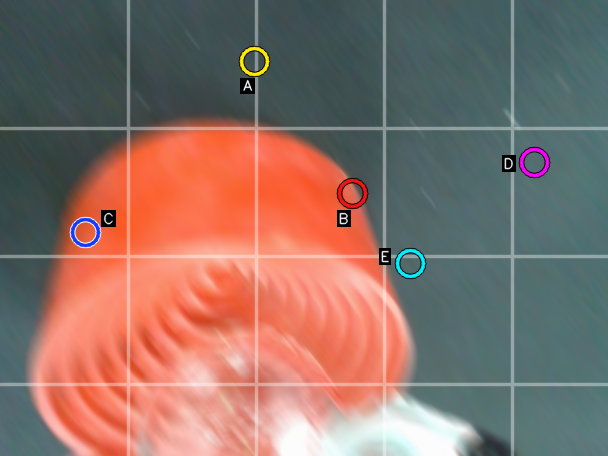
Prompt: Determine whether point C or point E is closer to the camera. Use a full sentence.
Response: In the comparison between point C and point E, the closer to the camera is point C.

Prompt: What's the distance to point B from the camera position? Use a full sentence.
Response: Point B appears at a camera distance of 17.7 cm.

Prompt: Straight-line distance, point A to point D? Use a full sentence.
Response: The 3D distance between point A and point D comes to 9.4 cm.

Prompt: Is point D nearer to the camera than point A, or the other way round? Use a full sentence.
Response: Of point A and point D, the shallower in depth is point A.

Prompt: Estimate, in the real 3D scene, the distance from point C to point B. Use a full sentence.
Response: The distance from point C to point B is 7.4 cm.

